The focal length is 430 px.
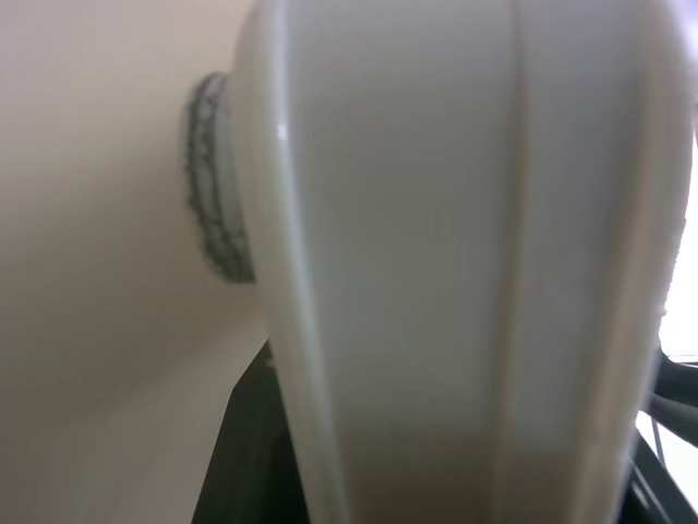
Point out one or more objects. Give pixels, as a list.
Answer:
- white box (458, 251)

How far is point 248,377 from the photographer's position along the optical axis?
6.8 cm

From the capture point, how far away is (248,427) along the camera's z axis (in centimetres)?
6.1

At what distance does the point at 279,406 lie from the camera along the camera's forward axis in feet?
0.207

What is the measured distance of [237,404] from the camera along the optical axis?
0.064 meters

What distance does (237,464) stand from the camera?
57mm
